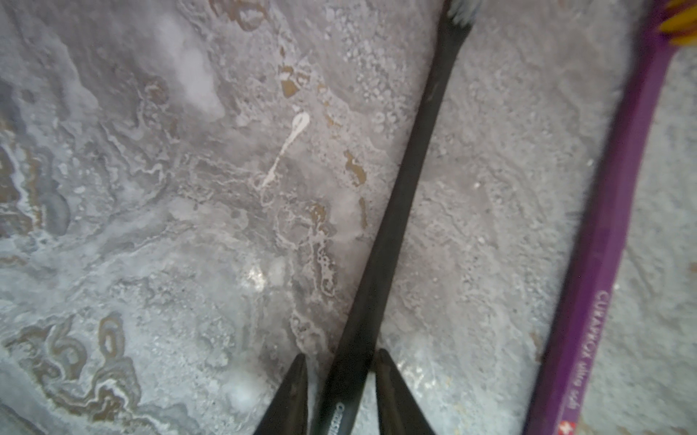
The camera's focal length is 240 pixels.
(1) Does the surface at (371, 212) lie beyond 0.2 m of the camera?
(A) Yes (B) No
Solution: (B)
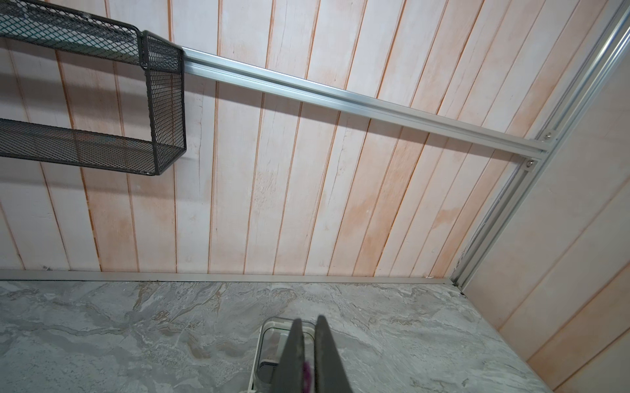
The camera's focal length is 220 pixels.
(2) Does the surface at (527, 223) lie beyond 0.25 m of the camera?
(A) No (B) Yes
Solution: (B)
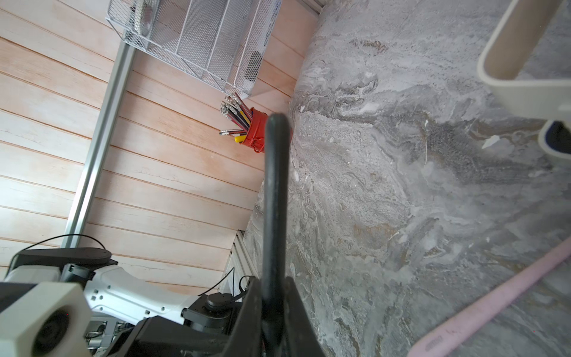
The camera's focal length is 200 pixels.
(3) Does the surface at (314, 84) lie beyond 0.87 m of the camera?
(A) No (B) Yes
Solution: (A)
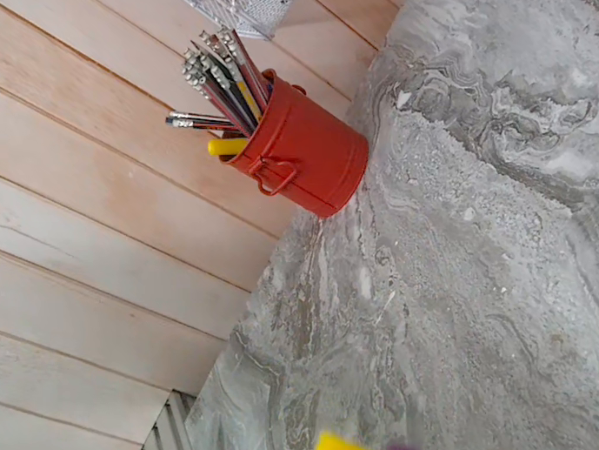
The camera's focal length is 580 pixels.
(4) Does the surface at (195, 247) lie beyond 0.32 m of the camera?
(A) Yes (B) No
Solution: (A)
